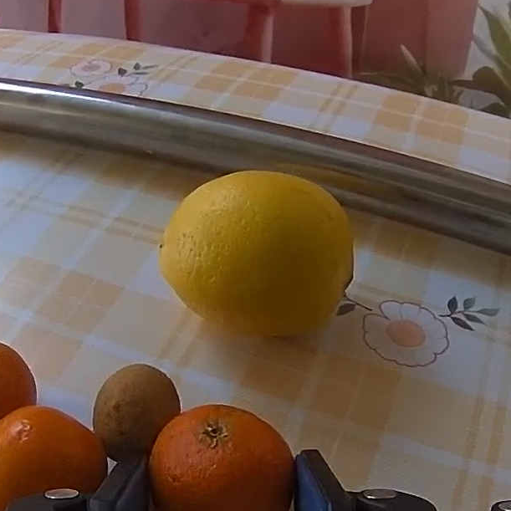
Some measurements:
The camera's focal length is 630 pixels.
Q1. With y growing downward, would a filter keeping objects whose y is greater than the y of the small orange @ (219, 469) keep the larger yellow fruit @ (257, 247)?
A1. no

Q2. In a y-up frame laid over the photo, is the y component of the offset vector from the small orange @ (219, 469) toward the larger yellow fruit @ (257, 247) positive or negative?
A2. positive

